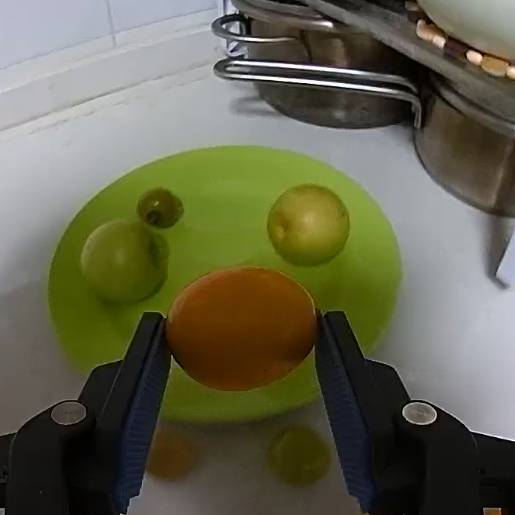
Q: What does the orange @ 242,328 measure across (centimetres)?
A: Roughly 3.7 cm.
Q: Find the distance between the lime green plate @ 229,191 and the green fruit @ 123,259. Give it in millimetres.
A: Looks like 118 mm.
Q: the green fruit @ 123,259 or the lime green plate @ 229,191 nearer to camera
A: The nearer one is the green fruit.
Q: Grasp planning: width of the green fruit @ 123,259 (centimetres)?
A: I'd say 5.0 cm.
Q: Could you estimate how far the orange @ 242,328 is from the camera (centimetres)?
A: Close to 10.8 cm.
